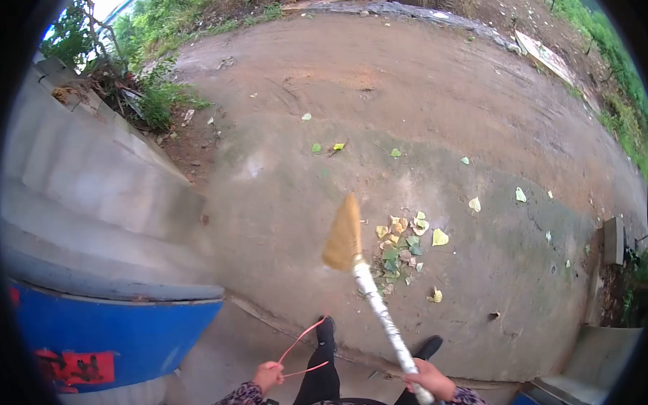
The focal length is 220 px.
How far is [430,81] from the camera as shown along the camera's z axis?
1491 millimetres

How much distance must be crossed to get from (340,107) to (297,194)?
817 mm

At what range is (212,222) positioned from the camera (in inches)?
55.15

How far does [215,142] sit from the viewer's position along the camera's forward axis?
1.732 m

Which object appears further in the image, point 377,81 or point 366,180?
point 377,81

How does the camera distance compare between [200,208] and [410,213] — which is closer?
[410,213]

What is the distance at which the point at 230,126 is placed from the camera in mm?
1764

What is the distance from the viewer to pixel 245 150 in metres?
1.604

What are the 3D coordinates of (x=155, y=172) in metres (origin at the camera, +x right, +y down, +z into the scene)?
(-1.019, -0.184, 1.022)

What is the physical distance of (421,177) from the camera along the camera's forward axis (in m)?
1.283

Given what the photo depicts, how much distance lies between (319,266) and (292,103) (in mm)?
1364

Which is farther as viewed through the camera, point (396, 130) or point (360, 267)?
point (396, 130)

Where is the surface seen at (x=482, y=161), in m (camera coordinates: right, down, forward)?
(1.140, -0.302, 1.254)

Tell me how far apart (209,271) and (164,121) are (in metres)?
1.611

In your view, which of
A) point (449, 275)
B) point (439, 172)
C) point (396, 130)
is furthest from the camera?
point (396, 130)

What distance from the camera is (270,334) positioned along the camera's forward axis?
119.4cm

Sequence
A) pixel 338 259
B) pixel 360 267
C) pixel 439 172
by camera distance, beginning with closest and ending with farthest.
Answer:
pixel 360 267, pixel 338 259, pixel 439 172

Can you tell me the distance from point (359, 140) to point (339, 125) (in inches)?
7.92

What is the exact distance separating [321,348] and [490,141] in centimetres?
183.2

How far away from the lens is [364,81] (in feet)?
5.481

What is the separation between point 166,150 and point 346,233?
2129mm

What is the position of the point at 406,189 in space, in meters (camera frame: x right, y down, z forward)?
(0.507, -0.081, 1.280)

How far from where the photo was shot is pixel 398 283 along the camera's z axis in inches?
42.78
